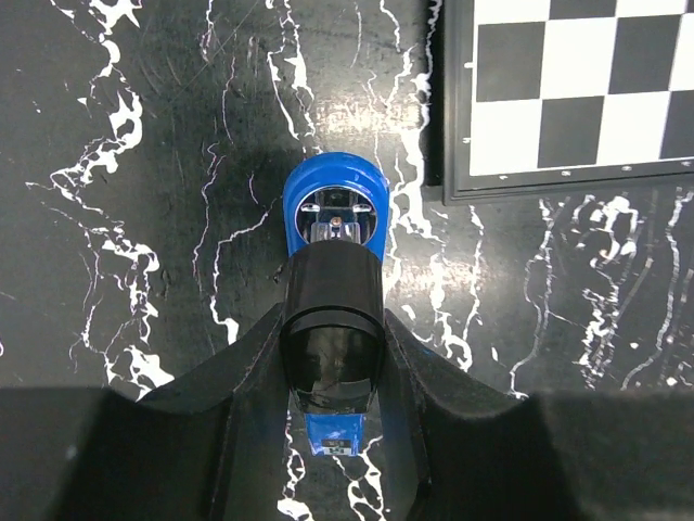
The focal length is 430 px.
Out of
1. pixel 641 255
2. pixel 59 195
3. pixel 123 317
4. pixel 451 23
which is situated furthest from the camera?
pixel 641 255

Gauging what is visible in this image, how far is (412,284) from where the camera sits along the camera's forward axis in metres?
0.26

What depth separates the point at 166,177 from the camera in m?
0.23

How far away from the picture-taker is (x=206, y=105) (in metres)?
0.22

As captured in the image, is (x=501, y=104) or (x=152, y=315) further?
(x=152, y=315)

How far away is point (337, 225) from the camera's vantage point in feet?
0.49

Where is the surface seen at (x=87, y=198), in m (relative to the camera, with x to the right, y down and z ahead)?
(-0.135, -0.035, 0.225)

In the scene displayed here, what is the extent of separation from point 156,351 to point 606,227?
0.29 m

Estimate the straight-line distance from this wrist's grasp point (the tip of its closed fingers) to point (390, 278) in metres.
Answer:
0.12

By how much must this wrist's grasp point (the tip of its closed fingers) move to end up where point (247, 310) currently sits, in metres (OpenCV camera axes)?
(-0.053, 0.010, 0.105)

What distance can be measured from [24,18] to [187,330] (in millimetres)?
174

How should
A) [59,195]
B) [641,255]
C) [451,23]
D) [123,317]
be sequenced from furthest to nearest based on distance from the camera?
1. [641,255]
2. [123,317]
3. [59,195]
4. [451,23]

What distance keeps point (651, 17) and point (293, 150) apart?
0.19m

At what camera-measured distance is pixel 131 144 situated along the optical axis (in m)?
0.22

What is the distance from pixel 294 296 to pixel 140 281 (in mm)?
161

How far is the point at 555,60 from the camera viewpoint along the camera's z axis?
0.686 ft

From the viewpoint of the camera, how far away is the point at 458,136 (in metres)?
0.22

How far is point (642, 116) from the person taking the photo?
223mm

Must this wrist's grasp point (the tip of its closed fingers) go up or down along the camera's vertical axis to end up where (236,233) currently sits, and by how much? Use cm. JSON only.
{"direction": "up", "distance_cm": 3.5}

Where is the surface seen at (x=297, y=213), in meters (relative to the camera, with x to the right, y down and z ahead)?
(-0.015, -0.018, 0.155)

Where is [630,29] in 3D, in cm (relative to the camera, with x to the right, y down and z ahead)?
(14.5, -11.6, 20.8)

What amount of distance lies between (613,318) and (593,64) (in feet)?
0.54

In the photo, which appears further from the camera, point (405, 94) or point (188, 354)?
point (188, 354)

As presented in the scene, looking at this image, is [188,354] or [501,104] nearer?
[501,104]

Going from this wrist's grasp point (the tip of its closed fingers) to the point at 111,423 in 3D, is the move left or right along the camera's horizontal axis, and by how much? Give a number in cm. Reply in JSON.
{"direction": "left", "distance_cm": 1.6}

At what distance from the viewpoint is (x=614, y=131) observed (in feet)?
0.73
